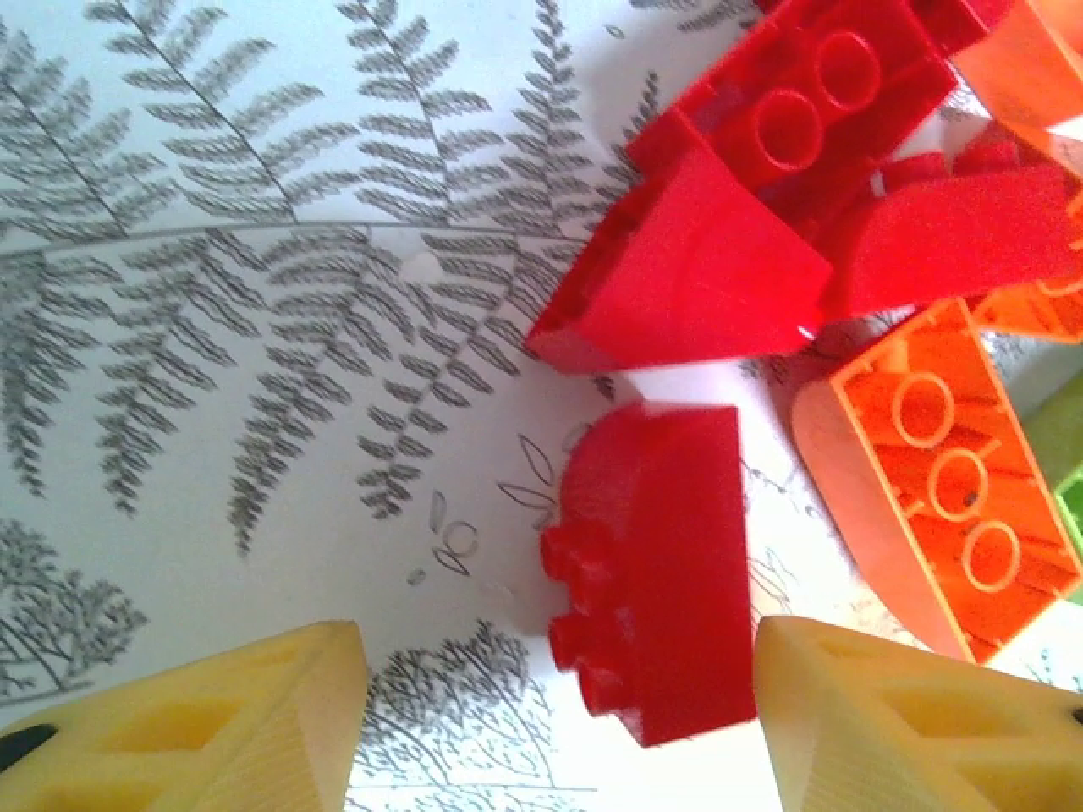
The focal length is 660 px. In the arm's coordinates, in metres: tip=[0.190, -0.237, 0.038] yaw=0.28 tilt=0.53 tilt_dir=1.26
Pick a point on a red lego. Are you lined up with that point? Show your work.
Red lego: at (648, 554)
Spot straight below the gripper: (514, 597)
Error right in the image ≈ 0.012 m
Error up in the image ≈ 0.013 m
Image right, in the arm's axes = (cos(yaw), sin(yaw)) = (cos(0.28), sin(0.28)) = (0.961, 0.276)
Image up, in the arm's axes = (-sin(yaw), cos(yaw)) = (-0.276, 0.961)
Move = error right × image right + error up × image up = 0.012 × (0.961, 0.276) + 0.013 × (-0.276, 0.961) = (0.008, 0.016) m
Target = tip + move = (0.190, -0.237) + (0.008, 0.016) = (0.198, -0.221) m
Distance to move = √(0.008² + 0.016²) = 0.018 m
Lined up (within 0.02 m)? 0.018 < 0.02, so yes
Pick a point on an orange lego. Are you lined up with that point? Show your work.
Orange lego: at (911, 444)
Spot straight below the gripper: (514, 597)
Error right in the image ≈ 0.067 m
Error up in the image ≈ 0.027 m
Image right, in the arm's axes = (cos(yaw), sin(yaw)) = (cos(0.28), sin(0.28)) = (0.961, 0.276)
Image up, in the arm's axes = (-sin(yaw), cos(yaw)) = (-0.276, 0.961)
Move = error right × image right + error up × image up = 0.067 × (0.961, 0.276) + 0.027 × (-0.276, 0.961) = (0.057, 0.044) m
Target = tip + move = (0.190, -0.237) + (0.057, 0.044) = (0.247, -0.193) m
Distance to move = √(0.057² + 0.044²) = 0.072 m
Lined up (within 0.02 m)? 0.072 ≥ 0.02, so no
